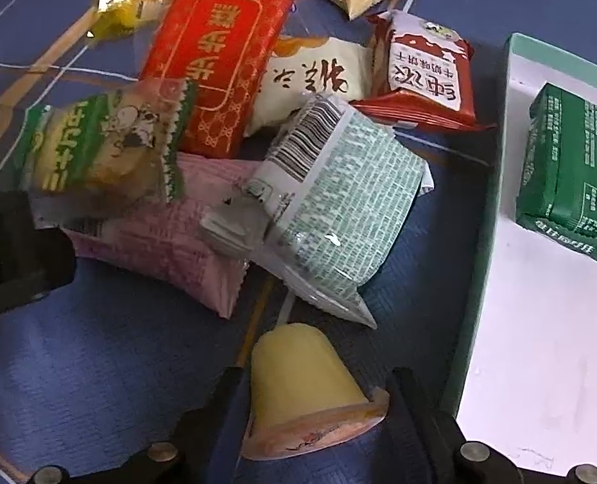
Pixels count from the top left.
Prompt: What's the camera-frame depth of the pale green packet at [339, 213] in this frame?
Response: The camera is separated from the pale green packet at [339, 213] by 4.9 inches.

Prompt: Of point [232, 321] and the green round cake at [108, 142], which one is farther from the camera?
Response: Of the green round cake at [108, 142] and point [232, 321], the one farther from the camera is point [232, 321].

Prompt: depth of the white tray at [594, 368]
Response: The white tray at [594, 368] lies at roughly 4.8 inches from the camera.

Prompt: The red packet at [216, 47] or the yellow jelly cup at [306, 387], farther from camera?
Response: Of the pair the red packet at [216, 47] and the yellow jelly cup at [306, 387], the one farther out is the red packet.

